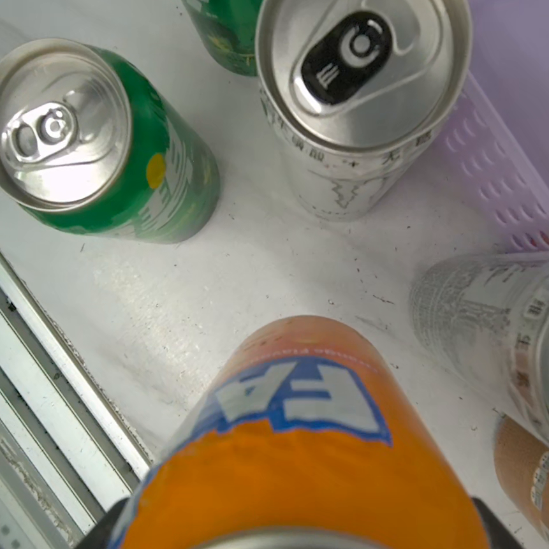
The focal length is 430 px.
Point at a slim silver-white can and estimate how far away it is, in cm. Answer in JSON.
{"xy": [363, 31], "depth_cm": 11.2}
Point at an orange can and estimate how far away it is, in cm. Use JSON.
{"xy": [236, 491], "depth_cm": 5.8}
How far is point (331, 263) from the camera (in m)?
0.256
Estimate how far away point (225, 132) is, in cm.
25.8
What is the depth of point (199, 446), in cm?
6.7
